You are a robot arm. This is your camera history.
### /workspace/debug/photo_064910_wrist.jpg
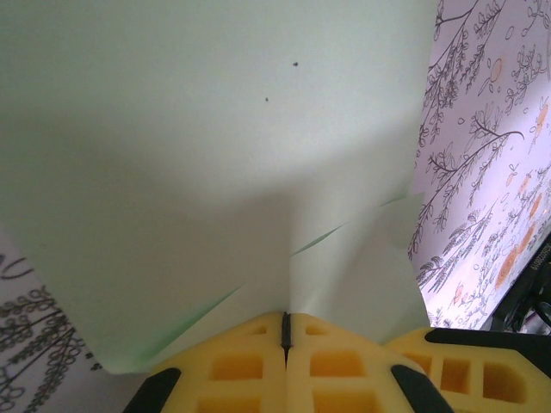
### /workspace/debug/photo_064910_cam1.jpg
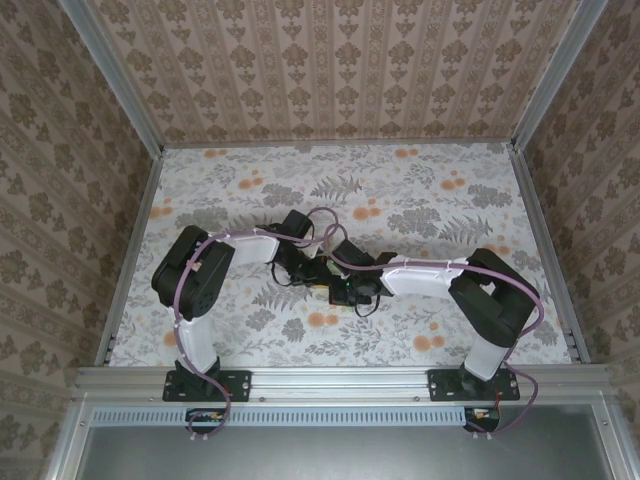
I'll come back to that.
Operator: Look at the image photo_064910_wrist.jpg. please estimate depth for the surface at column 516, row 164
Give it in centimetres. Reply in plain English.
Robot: Somewhere near 19.6 centimetres.
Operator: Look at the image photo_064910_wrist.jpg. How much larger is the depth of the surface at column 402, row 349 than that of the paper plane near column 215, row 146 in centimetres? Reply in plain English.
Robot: The surface at column 402, row 349 is 4.8 centimetres farther back.
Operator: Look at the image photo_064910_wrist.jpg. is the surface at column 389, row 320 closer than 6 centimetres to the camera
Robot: no
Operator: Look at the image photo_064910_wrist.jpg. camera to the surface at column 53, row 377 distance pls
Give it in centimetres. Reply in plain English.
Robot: 5.7 centimetres or so.
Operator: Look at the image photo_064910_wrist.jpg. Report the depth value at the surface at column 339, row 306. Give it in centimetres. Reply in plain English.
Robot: It's roughly 10.9 centimetres from the lens.
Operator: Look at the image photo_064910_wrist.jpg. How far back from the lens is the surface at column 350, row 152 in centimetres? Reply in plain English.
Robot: Close to 8.9 centimetres.
